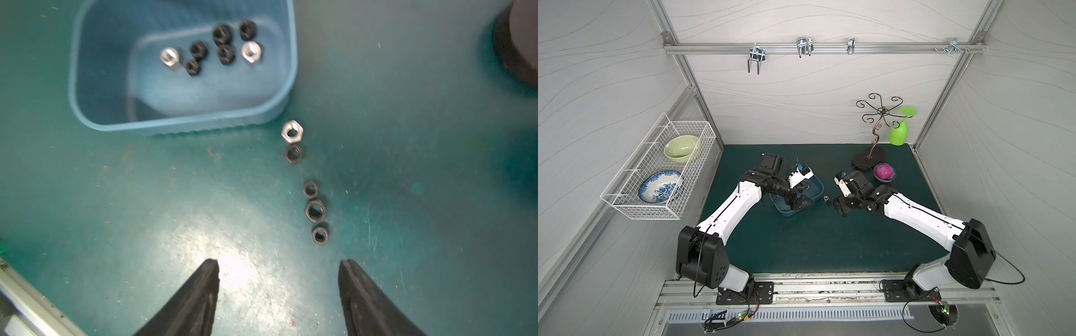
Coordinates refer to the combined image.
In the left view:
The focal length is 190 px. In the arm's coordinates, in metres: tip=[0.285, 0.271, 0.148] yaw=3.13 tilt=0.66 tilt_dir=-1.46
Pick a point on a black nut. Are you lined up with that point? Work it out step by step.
Black nut: at (293, 153)
Going straight down, the gripper lands at: (284, 232)
Gap right in the image ≈ 0.012 m
Gap up in the image ≈ 0.090 m
Image right, in the arm's axes = (cos(yaw), sin(yaw)) = (cos(3.13), sin(3.13)) = (-1.000, 0.012)
Image up, in the arm's axes = (-sin(yaw), cos(yaw)) = (-0.012, -1.000)
Move = gap right × image right + gap up × image up = 0.012 × (-1.000, 0.012) + 0.090 × (-0.012, -1.000) = (-0.013, -0.090) m
New position = tip + move = (0.285, 0.271) + (-0.013, -0.090) = (0.272, 0.181) m
Length of the move = √((-0.013)² + (-0.090)²) = 0.091 m
Lined up (within 0.02 m)? 0.091 ≥ 0.02, so no
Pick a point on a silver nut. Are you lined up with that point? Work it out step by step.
Silver nut: at (292, 131)
Going straight down, the gripper lands at: (284, 232)
Gap right in the image ≈ 0.011 m
Gap up in the image ≈ 0.117 m
Image right, in the arm's axes = (cos(yaw), sin(yaw)) = (cos(3.13), sin(3.13)) = (-1.000, 0.012)
Image up, in the arm's axes = (-sin(yaw), cos(yaw)) = (-0.012, -1.000)
Move = gap right × image right + gap up × image up = 0.011 × (-1.000, 0.012) + 0.117 × (-0.012, -1.000) = (-0.012, -0.117) m
New position = tip + move = (0.285, 0.271) + (-0.012, -0.117) = (0.273, 0.154) m
Length of the move = √((-0.012)² + (-0.117)²) = 0.118 m
Lined up (within 0.02 m)? 0.118 ≥ 0.02, so no
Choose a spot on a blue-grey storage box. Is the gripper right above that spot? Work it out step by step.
Blue-grey storage box: at (180, 122)
Going straight down, the gripper lands at: (284, 232)
Gap right in the image ≈ -0.102 m
Gap up in the image ≈ 0.108 m
Image right, in the arm's axes = (cos(yaw), sin(yaw)) = (cos(3.13), sin(3.13)) = (-1.000, 0.012)
Image up, in the arm's axes = (-sin(yaw), cos(yaw)) = (-0.012, -1.000)
Move = gap right × image right + gap up × image up = -0.102 × (-1.000, 0.012) + 0.108 × (-0.012, -1.000) = (0.101, -0.109) m
New position = tip + move = (0.285, 0.271) + (0.101, -0.109) = (0.386, 0.162) m
Length of the move = √(0.101² + (-0.109)²) = 0.149 m
Lined up (within 0.02 m)? 0.149 ≥ 0.02, so no
